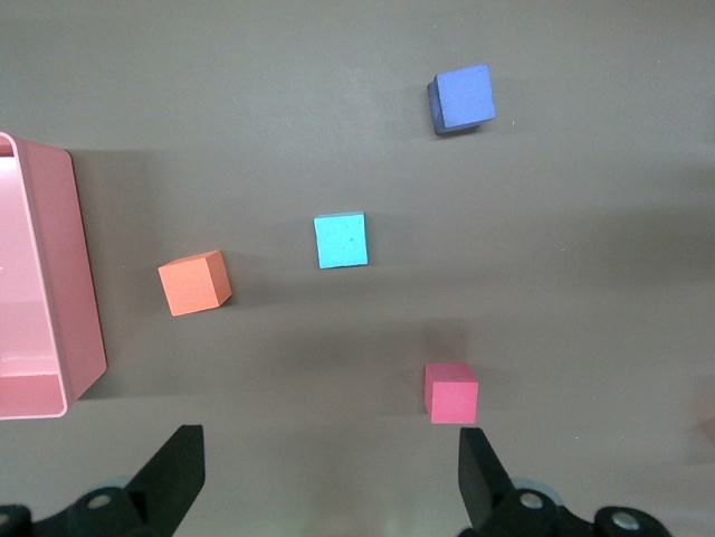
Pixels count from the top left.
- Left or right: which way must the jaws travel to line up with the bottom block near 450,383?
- Right.
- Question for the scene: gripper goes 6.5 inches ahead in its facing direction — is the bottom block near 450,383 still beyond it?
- Yes.
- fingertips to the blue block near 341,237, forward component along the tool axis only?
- About 13.9 inches.
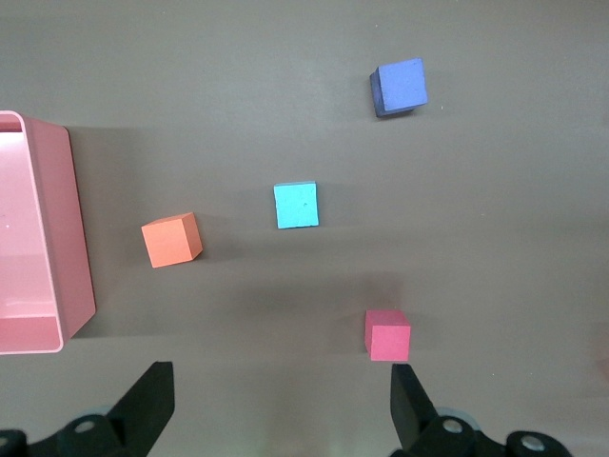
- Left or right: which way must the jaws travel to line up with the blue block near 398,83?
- Right.
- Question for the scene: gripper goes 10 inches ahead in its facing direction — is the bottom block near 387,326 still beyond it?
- Yes.
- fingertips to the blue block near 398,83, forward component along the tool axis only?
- About 13.4 inches.
